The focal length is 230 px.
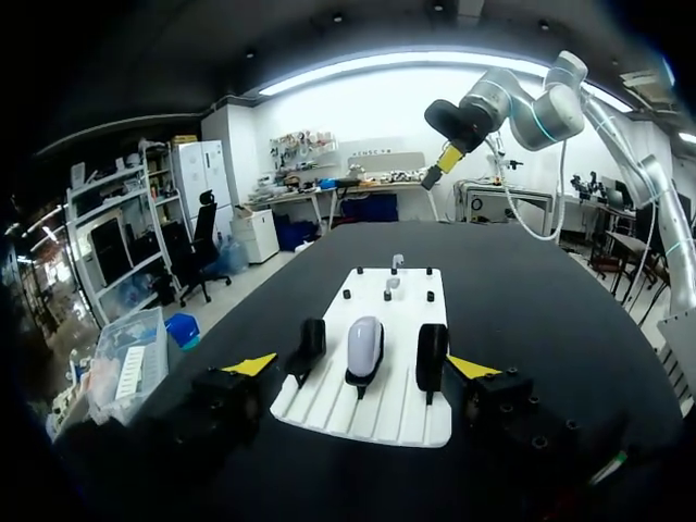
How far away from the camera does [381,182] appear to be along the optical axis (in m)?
2.602

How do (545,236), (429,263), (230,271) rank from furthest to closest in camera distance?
(230,271)
(545,236)
(429,263)

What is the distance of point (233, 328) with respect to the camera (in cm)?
30.3

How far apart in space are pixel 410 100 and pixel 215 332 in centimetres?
332.0

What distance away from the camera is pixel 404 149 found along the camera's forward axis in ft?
8.934

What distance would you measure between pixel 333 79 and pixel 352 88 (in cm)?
37.5

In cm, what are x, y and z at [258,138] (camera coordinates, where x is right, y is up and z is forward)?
(-180.9, 231.6, 313.6)

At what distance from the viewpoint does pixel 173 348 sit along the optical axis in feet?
1.521

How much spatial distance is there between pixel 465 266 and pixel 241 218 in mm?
2682

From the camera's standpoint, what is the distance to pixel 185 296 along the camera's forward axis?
6.412 ft

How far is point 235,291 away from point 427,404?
235.0cm

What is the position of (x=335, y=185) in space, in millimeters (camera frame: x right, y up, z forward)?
(-344, 1071, 2628)

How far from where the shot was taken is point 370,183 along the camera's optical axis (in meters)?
2.562

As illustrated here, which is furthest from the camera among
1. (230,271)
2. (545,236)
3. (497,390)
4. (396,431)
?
(230,271)

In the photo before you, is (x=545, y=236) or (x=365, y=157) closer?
(x=545, y=236)

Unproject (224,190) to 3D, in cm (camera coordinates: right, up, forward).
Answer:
(-210.6, 125.4, 284.9)

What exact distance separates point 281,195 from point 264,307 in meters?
2.941

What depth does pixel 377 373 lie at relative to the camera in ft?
0.679

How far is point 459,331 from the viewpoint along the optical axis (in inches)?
10.06

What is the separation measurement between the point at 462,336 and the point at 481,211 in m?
2.932

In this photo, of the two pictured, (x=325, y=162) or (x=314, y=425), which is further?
(x=325, y=162)

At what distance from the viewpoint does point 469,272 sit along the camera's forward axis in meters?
0.384

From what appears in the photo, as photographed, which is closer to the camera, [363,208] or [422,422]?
[422,422]
